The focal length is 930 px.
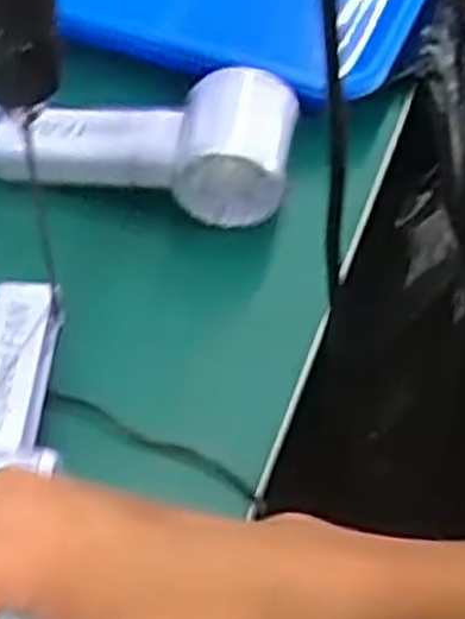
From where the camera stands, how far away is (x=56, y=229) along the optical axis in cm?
50.8

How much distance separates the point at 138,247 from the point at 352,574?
0.27 metres

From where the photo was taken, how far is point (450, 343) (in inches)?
27.22

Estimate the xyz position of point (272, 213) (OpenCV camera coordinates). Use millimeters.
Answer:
(19, -48, 482)

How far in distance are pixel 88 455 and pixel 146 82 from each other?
10.88 inches

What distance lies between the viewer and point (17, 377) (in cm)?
38.8

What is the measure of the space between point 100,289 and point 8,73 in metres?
0.22

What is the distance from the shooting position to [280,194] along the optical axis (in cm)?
47.2

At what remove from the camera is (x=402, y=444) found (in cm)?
70.5

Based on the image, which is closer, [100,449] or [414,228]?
[100,449]

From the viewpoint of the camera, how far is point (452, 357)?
70.0 cm

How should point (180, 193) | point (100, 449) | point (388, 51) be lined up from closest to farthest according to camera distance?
point (100, 449)
point (180, 193)
point (388, 51)

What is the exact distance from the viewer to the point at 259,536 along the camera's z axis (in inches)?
10.93

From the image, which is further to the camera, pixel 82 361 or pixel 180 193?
pixel 82 361

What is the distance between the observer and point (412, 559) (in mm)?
307

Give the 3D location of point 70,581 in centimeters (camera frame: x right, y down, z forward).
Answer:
(-4.1, 6.9, 22.9)

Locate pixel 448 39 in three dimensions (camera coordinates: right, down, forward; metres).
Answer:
(0.133, -0.167, 0.626)

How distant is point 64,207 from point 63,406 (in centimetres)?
13.3

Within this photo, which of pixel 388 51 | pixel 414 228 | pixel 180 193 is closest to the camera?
pixel 180 193

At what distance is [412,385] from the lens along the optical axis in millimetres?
683

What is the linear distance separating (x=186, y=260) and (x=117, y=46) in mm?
155

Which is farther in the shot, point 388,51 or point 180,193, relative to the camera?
point 388,51

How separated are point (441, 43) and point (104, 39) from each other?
20.9 centimetres
